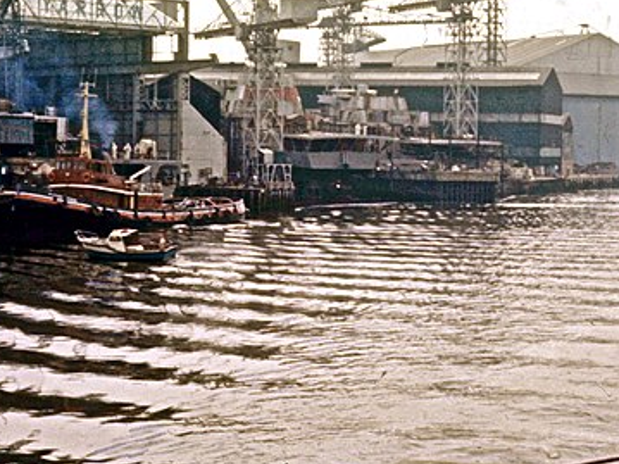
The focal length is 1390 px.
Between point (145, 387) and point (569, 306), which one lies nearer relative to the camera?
point (145, 387)

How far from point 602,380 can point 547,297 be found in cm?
1972

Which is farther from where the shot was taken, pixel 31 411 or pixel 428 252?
pixel 428 252

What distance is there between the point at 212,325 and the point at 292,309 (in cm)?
486

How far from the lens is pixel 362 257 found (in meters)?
71.1

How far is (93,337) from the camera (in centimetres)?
4252

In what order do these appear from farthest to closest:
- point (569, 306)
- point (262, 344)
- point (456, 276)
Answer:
point (456, 276) → point (569, 306) → point (262, 344)

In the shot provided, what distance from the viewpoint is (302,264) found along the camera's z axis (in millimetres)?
67088

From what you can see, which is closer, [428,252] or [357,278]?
[357,278]

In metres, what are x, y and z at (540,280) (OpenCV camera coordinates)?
(10.31, 2.16, 62.01)

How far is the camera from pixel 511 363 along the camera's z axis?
38298mm

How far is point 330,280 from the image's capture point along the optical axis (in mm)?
59898

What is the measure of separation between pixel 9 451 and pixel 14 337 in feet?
49.2

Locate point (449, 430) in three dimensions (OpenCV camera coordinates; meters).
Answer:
(2.95, 4.19, 29.46)

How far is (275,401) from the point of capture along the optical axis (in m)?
32.6

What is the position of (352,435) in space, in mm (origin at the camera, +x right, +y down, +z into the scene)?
(896, 4222, 29013)

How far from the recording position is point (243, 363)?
37777 mm

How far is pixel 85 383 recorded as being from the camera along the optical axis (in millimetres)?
34490

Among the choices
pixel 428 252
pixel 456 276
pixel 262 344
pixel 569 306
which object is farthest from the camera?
pixel 428 252

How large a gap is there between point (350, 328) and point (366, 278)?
15783 millimetres

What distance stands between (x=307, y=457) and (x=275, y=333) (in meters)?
16.8

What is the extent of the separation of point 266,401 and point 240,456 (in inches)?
214

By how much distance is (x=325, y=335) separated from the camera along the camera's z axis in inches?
1713
